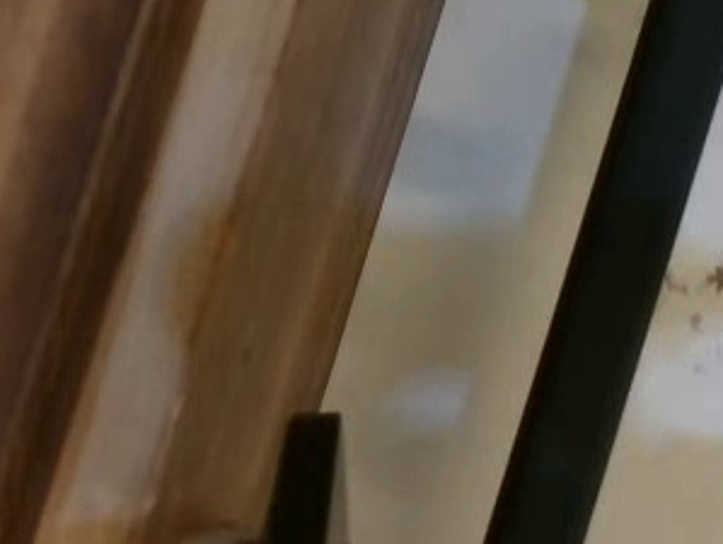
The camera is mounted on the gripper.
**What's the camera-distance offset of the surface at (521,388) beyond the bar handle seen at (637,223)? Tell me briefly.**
Close to 7.7 centimetres.

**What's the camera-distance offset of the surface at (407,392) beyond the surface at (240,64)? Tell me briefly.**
Close to 12.3 centimetres.

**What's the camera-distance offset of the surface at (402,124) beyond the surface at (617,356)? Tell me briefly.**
Close to 7.4 centimetres.

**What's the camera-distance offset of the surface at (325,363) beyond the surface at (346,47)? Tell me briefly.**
Close to 7.2 centimetres.

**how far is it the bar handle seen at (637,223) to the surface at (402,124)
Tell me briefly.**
approx 8.5 centimetres

